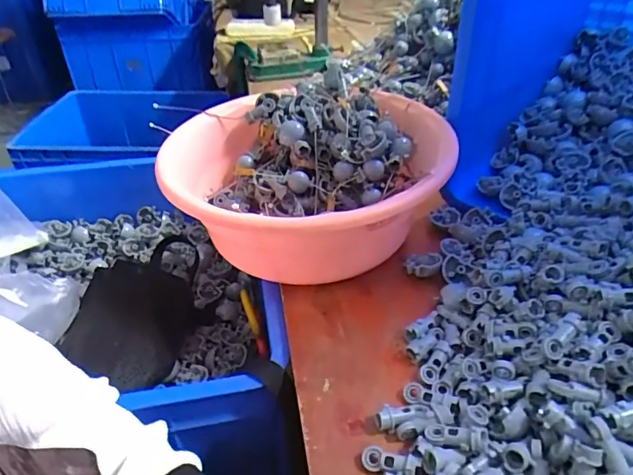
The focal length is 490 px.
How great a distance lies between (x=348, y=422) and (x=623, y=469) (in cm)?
19.0

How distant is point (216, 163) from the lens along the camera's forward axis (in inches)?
28.89

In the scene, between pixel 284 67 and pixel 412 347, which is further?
pixel 284 67

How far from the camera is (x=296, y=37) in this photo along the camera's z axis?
203.9cm

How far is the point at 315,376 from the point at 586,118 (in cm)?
58.5

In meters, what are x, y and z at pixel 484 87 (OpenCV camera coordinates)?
(0.228, -0.204, 0.677)

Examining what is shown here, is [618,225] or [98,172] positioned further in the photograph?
[98,172]

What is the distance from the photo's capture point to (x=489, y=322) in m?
0.444

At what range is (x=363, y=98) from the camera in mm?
677

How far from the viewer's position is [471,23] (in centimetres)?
52.0

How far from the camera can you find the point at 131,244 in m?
0.843

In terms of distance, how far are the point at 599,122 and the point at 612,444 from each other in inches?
21.70

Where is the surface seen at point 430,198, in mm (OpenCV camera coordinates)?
(145, -49, 626)

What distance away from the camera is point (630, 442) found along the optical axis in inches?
13.33

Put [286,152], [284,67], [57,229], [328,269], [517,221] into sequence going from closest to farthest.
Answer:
[328,269], [517,221], [286,152], [57,229], [284,67]

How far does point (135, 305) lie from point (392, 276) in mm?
310

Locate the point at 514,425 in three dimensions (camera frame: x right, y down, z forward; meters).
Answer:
(0.147, 0.140, 0.365)

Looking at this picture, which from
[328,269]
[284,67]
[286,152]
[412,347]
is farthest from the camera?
[284,67]

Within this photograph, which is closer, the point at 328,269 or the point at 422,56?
the point at 328,269

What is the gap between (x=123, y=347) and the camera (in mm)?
558

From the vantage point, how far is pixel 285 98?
0.709 meters

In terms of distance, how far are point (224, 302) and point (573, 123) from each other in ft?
1.918

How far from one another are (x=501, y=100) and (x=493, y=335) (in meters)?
0.448
